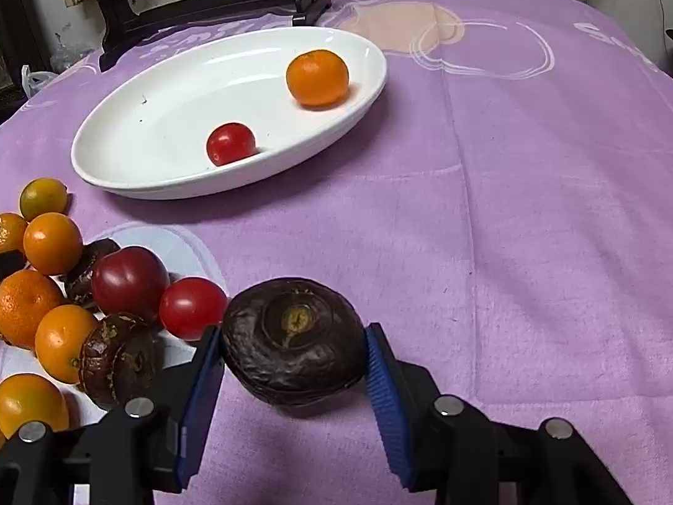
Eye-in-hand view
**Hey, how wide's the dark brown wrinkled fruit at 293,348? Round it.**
4 cm

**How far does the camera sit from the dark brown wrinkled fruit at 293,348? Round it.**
11 cm

